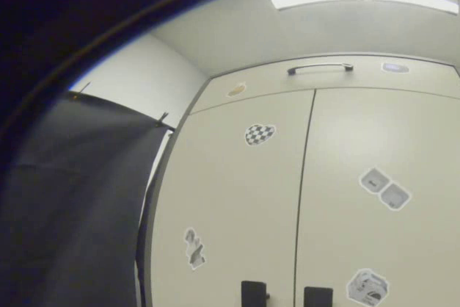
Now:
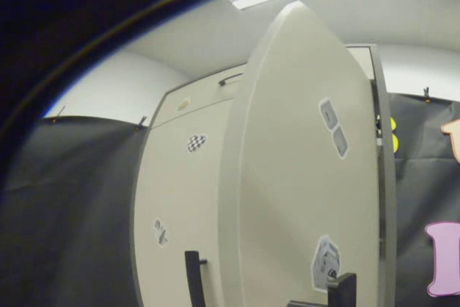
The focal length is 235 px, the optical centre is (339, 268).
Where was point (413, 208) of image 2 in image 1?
hidden
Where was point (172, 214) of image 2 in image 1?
[217, 223]
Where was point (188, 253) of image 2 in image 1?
[246, 284]
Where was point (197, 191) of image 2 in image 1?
[261, 196]
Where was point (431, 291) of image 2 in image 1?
out of view
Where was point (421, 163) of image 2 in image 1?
out of view
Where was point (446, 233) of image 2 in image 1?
out of view
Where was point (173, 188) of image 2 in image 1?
[220, 188]
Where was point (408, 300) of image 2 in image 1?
out of view
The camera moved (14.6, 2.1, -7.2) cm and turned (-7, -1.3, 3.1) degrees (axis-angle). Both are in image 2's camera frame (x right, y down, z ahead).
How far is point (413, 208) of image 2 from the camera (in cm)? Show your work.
Match in image 1: hidden, so can't triangulate
Depth by eye ≈ 80.3 cm
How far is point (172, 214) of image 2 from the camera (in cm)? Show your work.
Match in image 1: (217, 223)
Lens distortion: too large to triangulate
Depth by eye ≈ 34.4 cm
